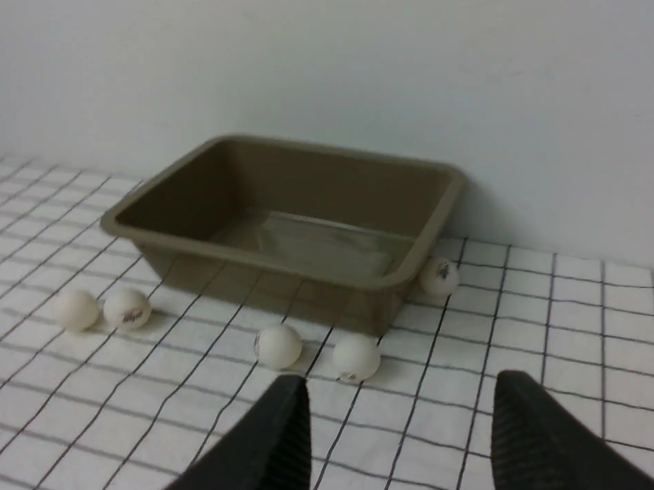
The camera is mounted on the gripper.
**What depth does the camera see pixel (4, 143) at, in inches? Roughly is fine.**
37 inches.

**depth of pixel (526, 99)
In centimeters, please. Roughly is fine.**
57 centimeters.

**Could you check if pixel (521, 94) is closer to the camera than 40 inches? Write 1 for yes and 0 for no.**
1

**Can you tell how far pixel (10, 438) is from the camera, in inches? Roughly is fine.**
20 inches.

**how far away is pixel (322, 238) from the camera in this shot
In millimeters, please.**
710 millimeters.

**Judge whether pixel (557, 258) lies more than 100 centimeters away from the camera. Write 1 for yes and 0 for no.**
0

